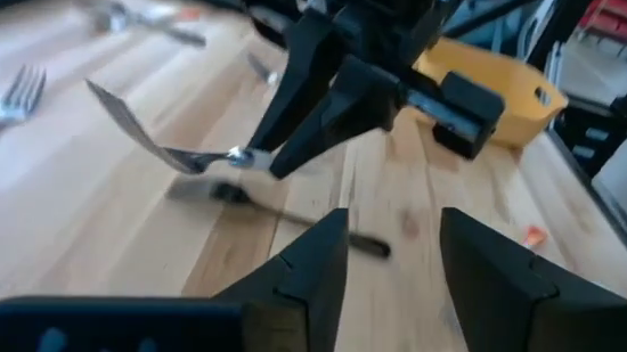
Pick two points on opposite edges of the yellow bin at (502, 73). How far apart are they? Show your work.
Real size: about 19.4 cm
Opposite edges: (446, 38), (541, 130)
Apparent size = sqrt((541 - 446)^2 + (130 - 38)^2) = 132 px
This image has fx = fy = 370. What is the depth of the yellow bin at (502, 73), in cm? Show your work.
Distance from the camera = focal length * real size / apparent size = 370 * 19.4 / 132 = 54.4 cm
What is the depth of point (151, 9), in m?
0.533
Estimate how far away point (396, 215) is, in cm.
33.1
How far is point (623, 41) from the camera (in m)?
4.459
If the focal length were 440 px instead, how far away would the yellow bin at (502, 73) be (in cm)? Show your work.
Distance from the camera = focal length * real size / apparent size = 440 * 19.4 / 132 = 64.7 cm
